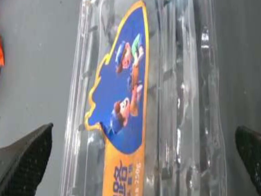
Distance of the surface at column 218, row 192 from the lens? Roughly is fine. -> 13 cm
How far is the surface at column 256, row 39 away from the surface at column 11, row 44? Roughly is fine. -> 29 cm
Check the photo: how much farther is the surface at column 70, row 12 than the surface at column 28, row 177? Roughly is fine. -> 17 cm
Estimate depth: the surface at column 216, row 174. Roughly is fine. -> 14 cm
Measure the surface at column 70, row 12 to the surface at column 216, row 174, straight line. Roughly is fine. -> 21 cm
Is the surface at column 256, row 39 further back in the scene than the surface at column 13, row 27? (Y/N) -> N
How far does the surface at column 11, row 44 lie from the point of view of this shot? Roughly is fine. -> 30 cm
